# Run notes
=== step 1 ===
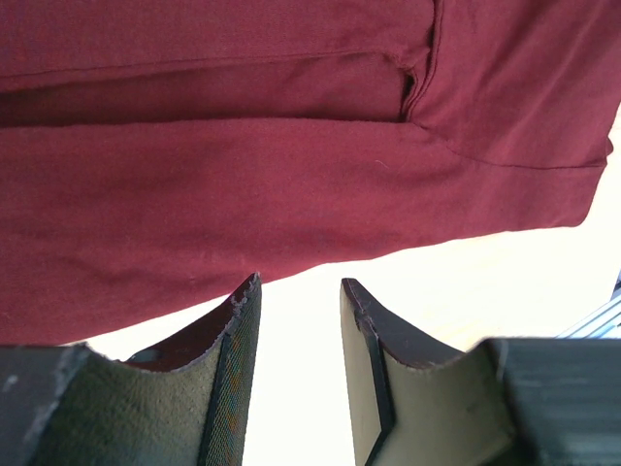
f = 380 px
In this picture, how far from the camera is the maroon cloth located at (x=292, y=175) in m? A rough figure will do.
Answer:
0.21
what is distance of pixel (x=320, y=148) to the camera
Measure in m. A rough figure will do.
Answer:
0.21
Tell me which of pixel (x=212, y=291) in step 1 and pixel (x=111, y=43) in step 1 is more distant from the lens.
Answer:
pixel (x=212, y=291) in step 1
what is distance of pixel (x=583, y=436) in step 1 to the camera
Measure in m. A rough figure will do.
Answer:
0.03
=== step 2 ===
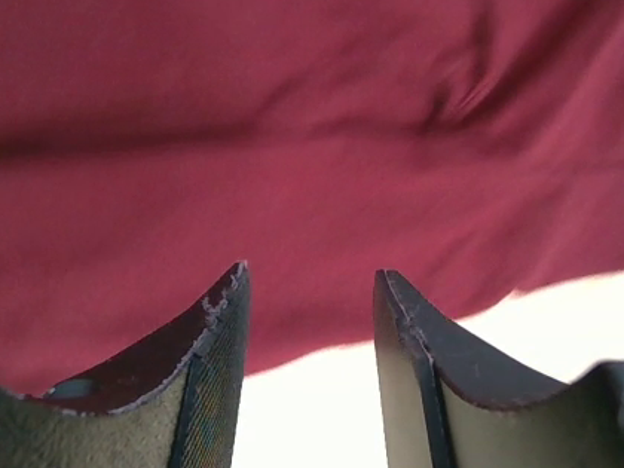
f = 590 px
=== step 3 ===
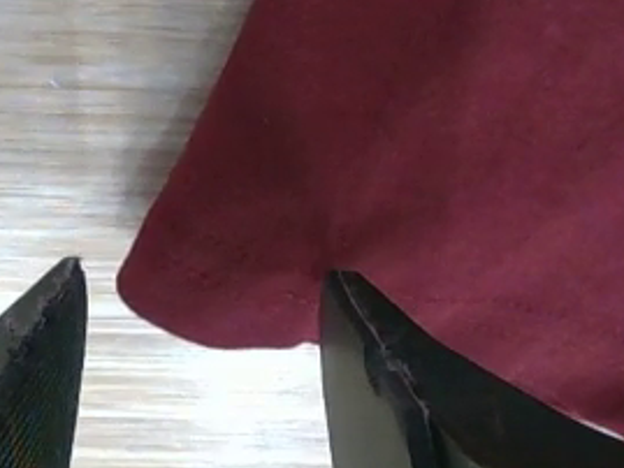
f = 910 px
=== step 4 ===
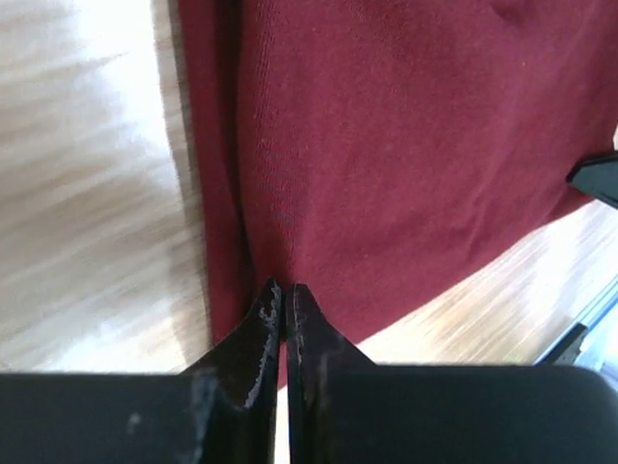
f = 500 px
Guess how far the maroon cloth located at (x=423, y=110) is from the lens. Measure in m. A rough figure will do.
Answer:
0.18
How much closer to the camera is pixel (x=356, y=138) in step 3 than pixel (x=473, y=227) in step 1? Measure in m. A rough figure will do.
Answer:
0.16
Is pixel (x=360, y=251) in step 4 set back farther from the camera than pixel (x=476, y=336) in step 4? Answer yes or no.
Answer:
No.
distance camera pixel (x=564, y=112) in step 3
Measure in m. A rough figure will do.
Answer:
0.16
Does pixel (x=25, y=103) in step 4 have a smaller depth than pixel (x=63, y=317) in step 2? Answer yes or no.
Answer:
Yes.
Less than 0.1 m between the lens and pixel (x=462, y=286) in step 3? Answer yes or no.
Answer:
No.
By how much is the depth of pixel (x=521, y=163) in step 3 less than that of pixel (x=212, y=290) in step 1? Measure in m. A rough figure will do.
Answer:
0.05
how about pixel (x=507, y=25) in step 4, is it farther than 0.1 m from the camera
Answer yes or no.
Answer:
Yes.
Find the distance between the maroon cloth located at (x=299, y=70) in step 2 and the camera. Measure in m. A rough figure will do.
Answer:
0.21
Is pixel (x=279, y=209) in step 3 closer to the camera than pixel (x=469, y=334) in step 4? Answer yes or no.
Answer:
Yes.
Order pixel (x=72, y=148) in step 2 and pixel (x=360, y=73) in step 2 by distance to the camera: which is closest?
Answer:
pixel (x=72, y=148) in step 2
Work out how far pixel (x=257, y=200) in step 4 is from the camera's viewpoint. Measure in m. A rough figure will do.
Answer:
0.14
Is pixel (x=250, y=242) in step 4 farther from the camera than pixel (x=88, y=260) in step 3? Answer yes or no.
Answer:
No.
